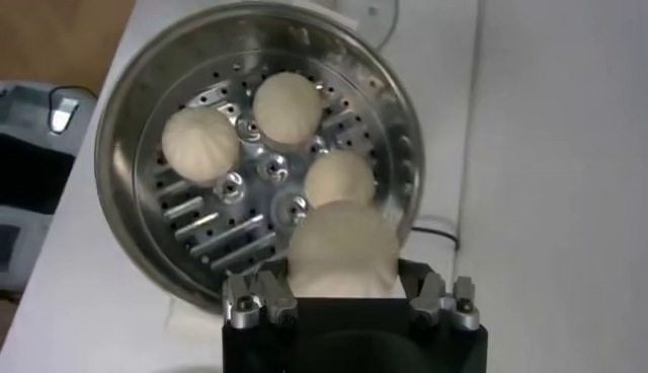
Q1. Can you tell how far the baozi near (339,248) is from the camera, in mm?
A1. The depth is 216 millimetres.

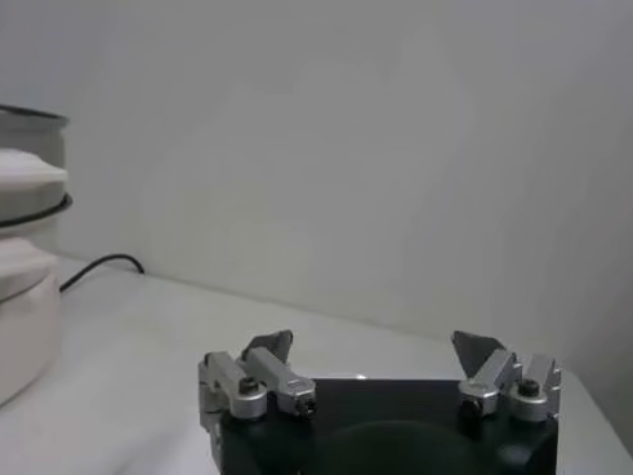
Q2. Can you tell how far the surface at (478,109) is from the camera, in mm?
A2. The depth is 491 millimetres.

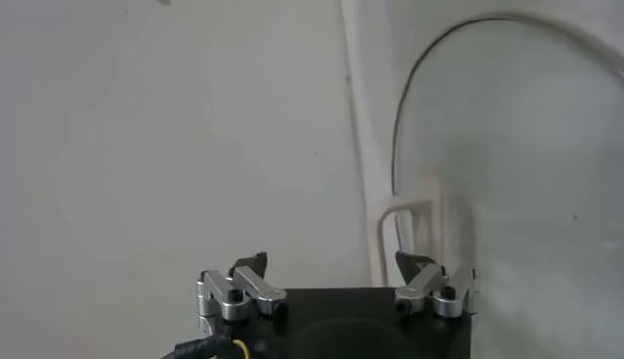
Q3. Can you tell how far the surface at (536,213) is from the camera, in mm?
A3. The depth is 153 millimetres.

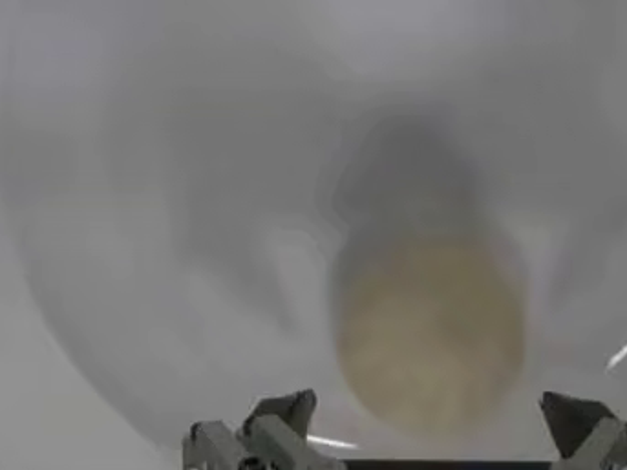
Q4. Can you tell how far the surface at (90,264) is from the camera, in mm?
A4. The depth is 270 millimetres.

